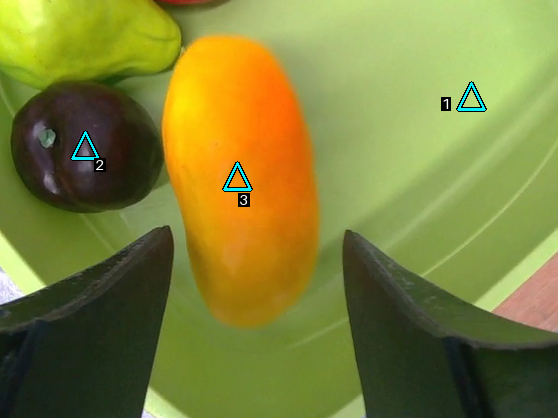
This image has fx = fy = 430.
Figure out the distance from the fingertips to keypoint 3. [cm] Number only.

2.4

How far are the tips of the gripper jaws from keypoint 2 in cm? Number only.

8.6

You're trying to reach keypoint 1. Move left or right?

right

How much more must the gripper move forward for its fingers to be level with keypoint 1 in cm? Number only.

13.9

